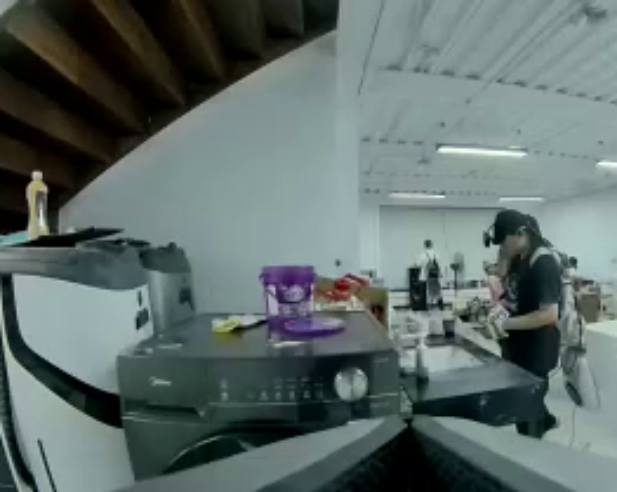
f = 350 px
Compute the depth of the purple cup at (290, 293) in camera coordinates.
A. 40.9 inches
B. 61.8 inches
A
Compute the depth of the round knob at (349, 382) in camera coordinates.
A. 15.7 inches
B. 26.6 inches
B
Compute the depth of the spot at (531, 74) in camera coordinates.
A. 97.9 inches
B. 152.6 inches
A
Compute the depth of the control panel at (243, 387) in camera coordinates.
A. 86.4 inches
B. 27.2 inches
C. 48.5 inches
B
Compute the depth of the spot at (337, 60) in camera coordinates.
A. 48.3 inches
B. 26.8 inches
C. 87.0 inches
C
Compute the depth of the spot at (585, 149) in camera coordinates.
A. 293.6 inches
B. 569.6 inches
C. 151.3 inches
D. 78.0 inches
C
